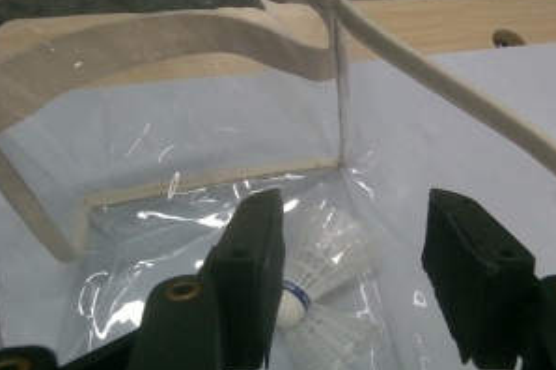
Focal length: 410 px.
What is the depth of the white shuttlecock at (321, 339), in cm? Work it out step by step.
Real span ≈ 4.4 cm
Edges: (302, 322), (348, 363)
Span in the image = √((348 − 302)² + (363 − 322)²) = 62 px
Distance = focal length × real span ÷ span in the image = 410 × 4.4 ÷ 62 = 29.1 cm
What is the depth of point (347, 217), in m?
0.34
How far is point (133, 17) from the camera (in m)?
0.20
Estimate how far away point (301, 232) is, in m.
0.32
